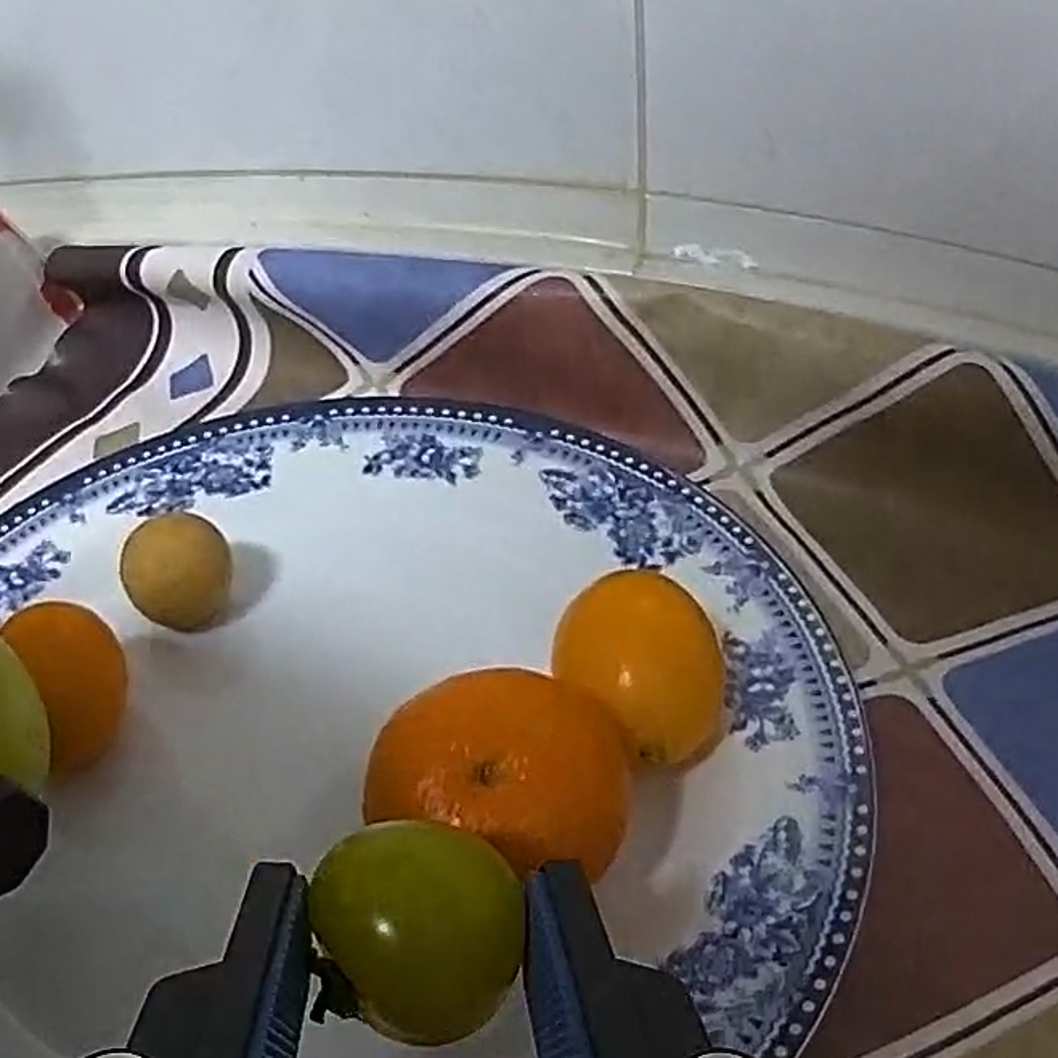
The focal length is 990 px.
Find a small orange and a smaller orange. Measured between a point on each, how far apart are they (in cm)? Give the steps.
Small orange: at (66, 681), depth ≈ 18.3 cm
Smaller orange: at (639, 663), depth ≈ 16.8 cm
Difference in the image plane ≈ 10.6 cm
Depth difference = 18.3 - 16.8 = 1.5 cm
Straight-line distance = √(difference in the image plane² + depth difference²) = √(10.6² + 1.5²) = 10.7 cm
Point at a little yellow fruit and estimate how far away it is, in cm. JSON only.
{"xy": [175, 569], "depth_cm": 21.2}
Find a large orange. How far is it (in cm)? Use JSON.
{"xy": [496, 773], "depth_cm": 14.4}
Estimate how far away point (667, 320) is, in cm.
23.7
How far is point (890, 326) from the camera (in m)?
0.218
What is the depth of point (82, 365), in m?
0.322
